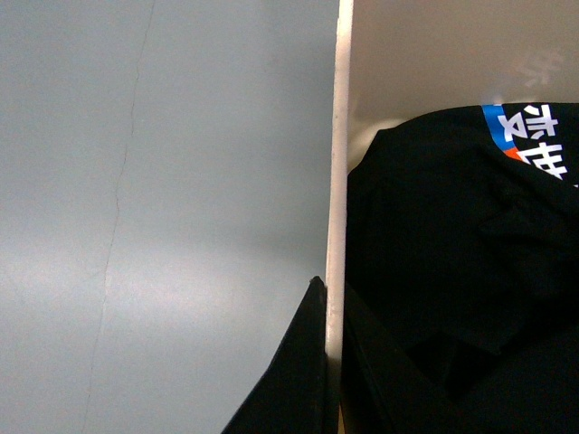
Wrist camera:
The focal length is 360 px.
(1) What's the depth of the clothing at (434,253) in this frame?
Solution: approximately 24.9 cm
(2) What's the depth of the point at (524,305) in this frame?
Solution: approximately 23.9 cm
(3) What's the depth of the point at (191,14) in this frame?
Solution: approximately 35.2 cm
(4) What's the depth of the point at (54,288) in this frame?
Solution: approximately 34.0 cm
(5) What's the depth of the point at (65,323) in this frame?
Solution: approximately 33.5 cm
(6) What's the depth of the point at (15,381) in this frame?
Solution: approximately 33.3 cm
(7) Is the point at (463,264) further back in the scene than the point at (183,117)? True or false?
Solution: false
(8) Quick check: how far is the point at (54,288) from the clothing at (434,253)?
Solution: approximately 33.8 cm
